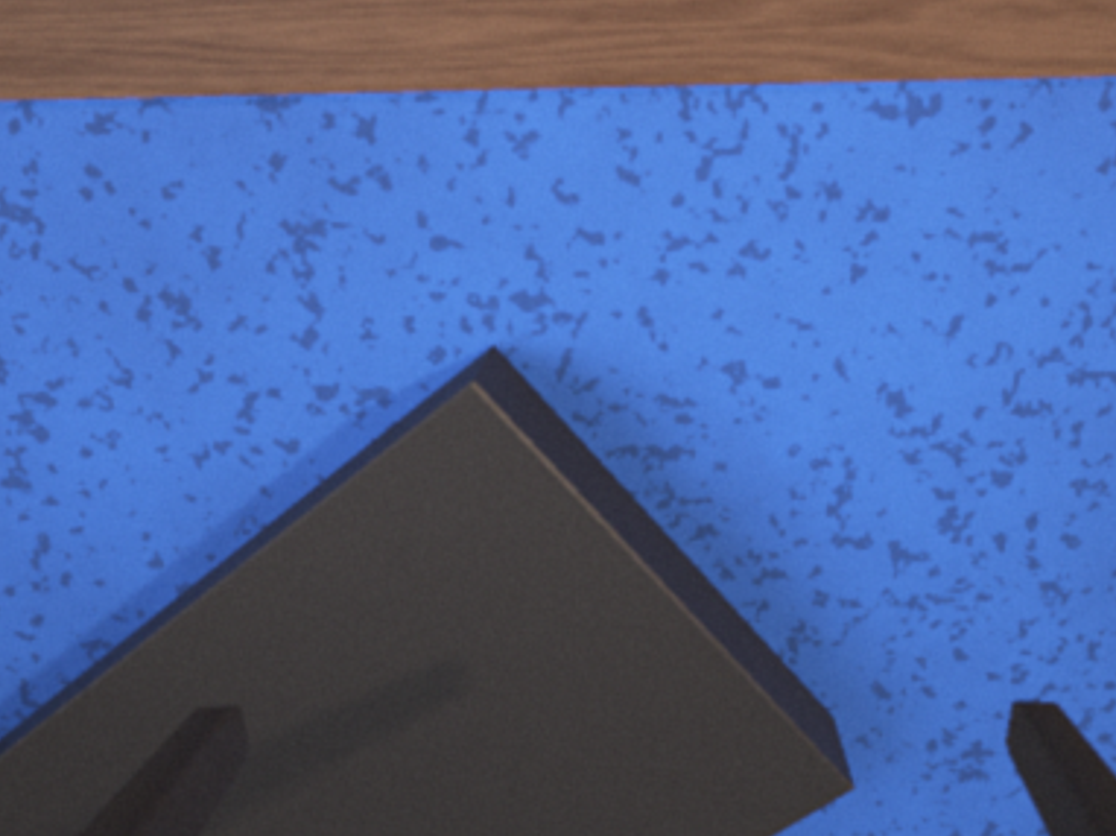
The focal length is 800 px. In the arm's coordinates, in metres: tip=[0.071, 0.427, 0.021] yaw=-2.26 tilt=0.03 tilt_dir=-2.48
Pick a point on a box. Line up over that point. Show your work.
Box: at (425, 703)
Where the gripper would land: (633, 427)
Gap right in the image ≈ -0.055 m
Gap up in the image ≈ -0.064 m
Image right, in the arm's axes = (cos(yaw), sin(yaw)) = (cos(-2.26), sin(-2.26)) = (-0.636, -0.772)
Image up, in the arm's axes = (-sin(yaw), cos(yaw)) = (0.772, -0.636)
Move = gap right × image right + gap up × image up = -0.055 × (-0.636, -0.772) + (-0.064) × (0.772, -0.636) = (-0.014, 0.083) m
New position = tip + move = (0.071, 0.427) + (-0.014, 0.083) = (0.057, 0.510) m
Distance to move = √((-0.014)² + 0.083²) = 0.084 m
Lined up before moving (within 0.02 m)? 0.084 ≥ 0.02, so no
